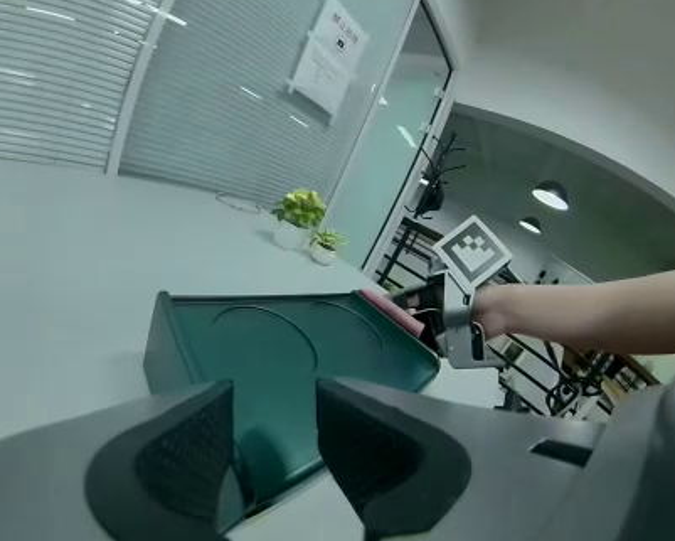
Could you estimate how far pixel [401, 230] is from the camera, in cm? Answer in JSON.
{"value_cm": 241.5}
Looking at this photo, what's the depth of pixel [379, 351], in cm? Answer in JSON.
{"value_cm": 24.9}
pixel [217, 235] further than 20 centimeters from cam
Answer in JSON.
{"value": true}
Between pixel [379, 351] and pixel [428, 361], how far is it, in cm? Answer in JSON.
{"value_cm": 6.4}
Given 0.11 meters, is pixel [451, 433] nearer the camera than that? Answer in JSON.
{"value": true}
